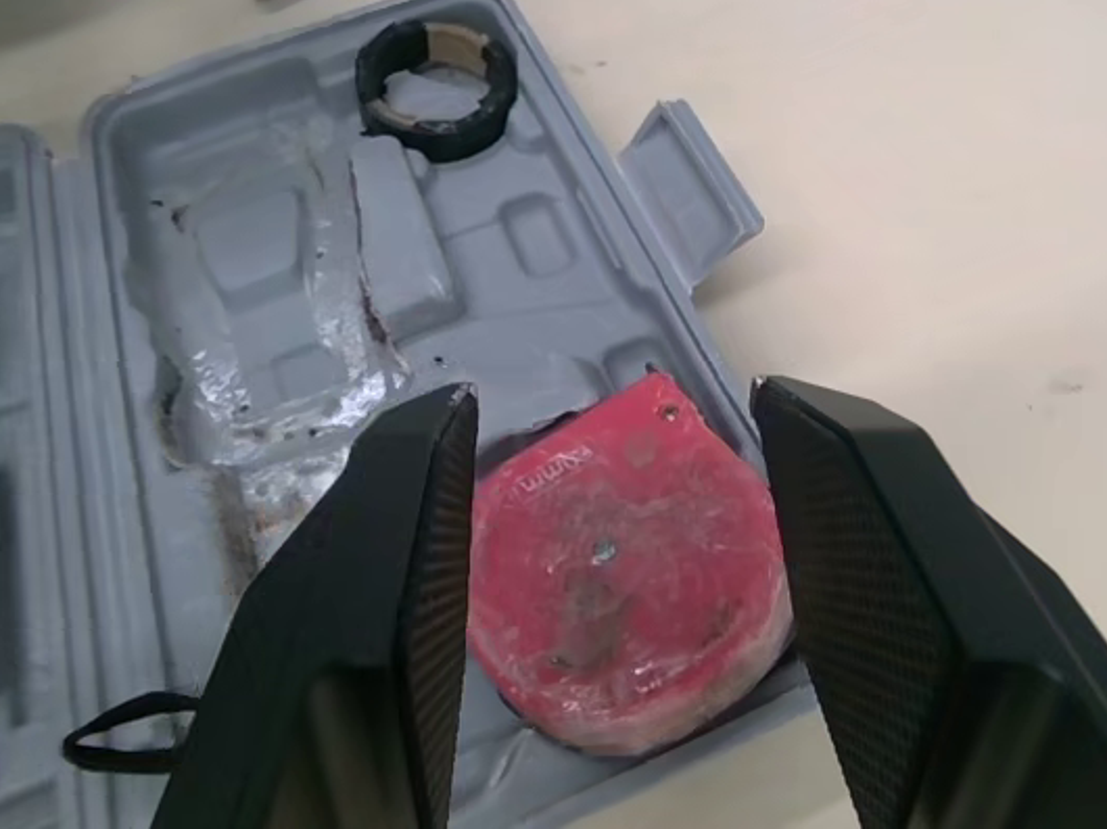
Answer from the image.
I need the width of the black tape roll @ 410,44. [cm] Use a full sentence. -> A gripper closing on the black tape roll @ 410,44 needs an opening of about 4.5 centimetres.
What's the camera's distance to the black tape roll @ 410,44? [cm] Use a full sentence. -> The distance between the lens and the black tape roll @ 410,44 is 22.9 centimetres.
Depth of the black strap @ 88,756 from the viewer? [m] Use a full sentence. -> In this image, the depth of the black strap @ 88,756 is roughly 0.141 metres.
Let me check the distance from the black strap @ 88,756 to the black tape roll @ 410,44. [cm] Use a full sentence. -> The distance separating the black strap @ 88,756 and the black tape roll @ 410,44 is roughly 18.3 centimetres.
